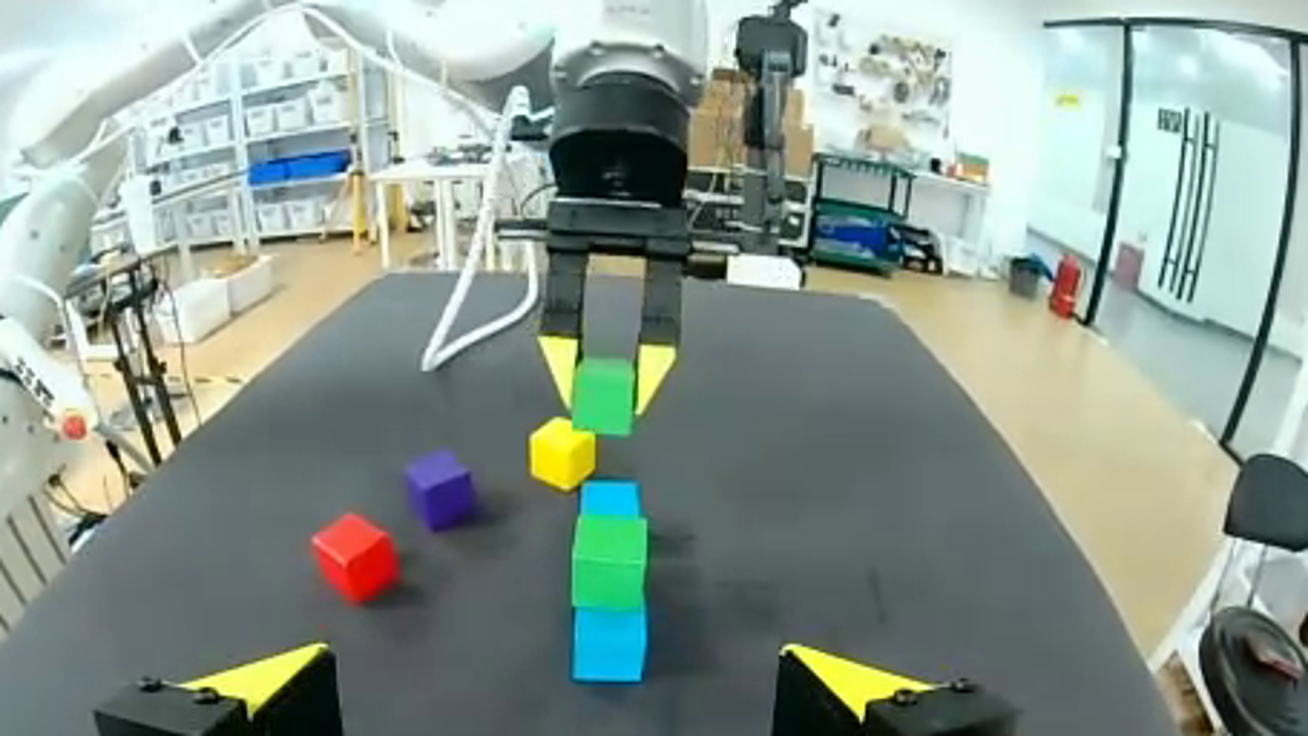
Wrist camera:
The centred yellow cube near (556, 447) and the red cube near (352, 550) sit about fourteen centimetres from each other.
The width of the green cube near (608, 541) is three centimetres.
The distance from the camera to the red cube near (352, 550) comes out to twenty-eight centimetres.
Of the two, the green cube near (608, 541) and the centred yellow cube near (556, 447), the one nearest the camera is the green cube.
